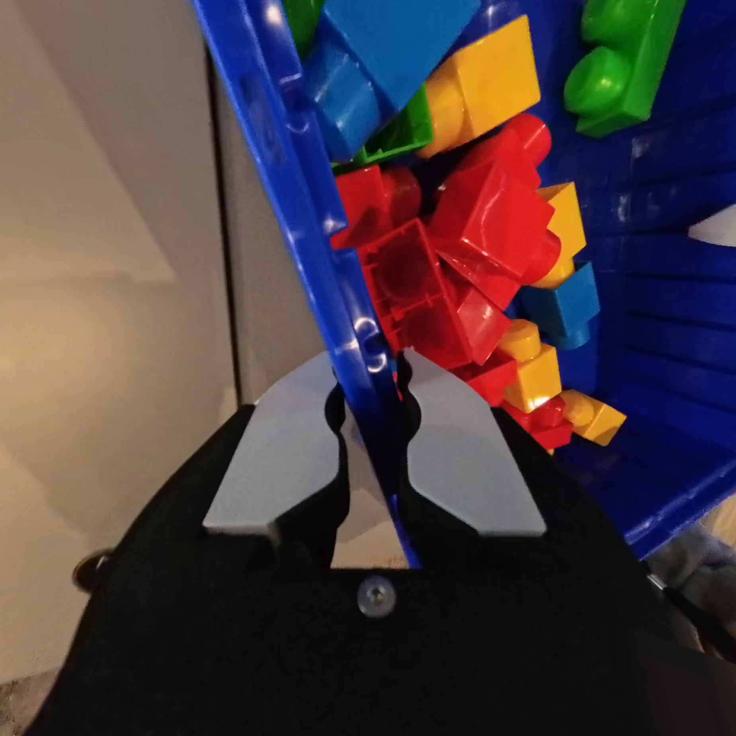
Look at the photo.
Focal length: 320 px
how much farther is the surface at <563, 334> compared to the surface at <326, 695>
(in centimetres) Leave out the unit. 17.0
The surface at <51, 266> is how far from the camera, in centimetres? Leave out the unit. 14.0
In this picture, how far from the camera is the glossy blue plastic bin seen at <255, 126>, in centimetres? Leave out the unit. 7.6
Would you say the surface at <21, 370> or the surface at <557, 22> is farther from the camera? surface at <557, 22>
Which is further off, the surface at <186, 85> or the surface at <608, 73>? surface at <608, 73>
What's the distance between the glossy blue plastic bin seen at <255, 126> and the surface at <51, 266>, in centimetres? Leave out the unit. 12.7
